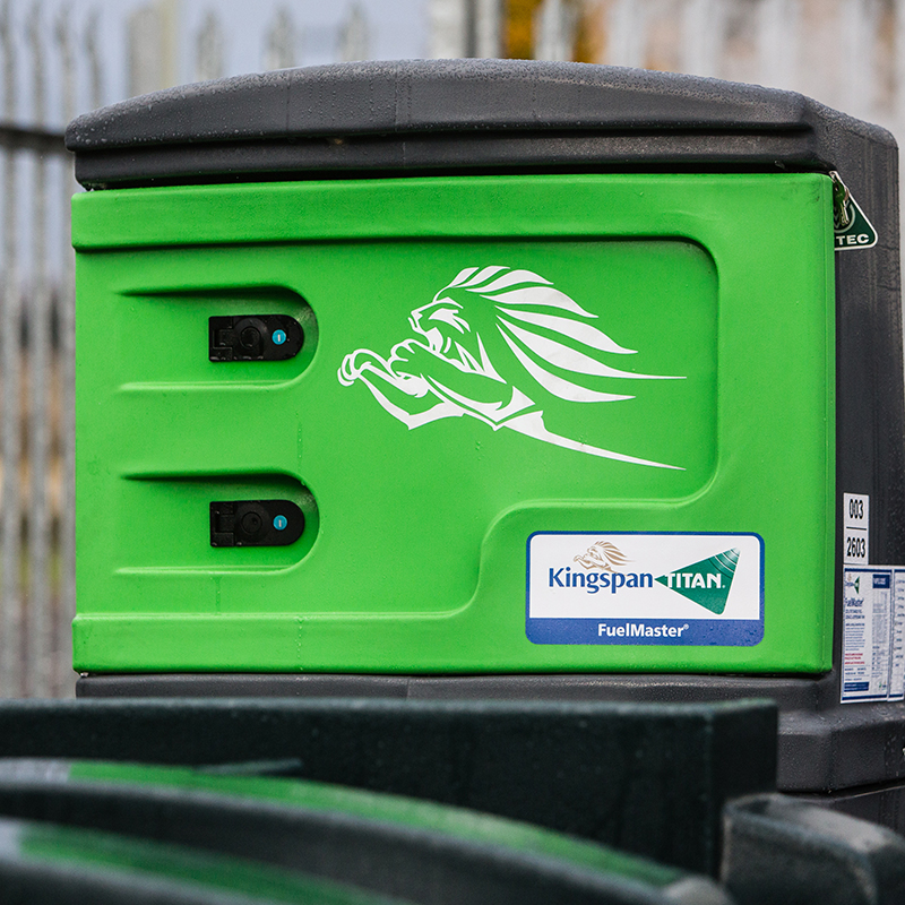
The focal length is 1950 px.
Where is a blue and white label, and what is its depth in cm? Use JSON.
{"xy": [644, 588], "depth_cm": 184.4}
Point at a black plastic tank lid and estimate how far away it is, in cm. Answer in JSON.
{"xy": [450, 122], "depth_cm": 188.5}
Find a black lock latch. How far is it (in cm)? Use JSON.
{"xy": [255, 523], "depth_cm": 193.0}
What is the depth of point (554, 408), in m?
1.871
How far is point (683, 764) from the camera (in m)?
1.366
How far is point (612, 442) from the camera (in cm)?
186.1
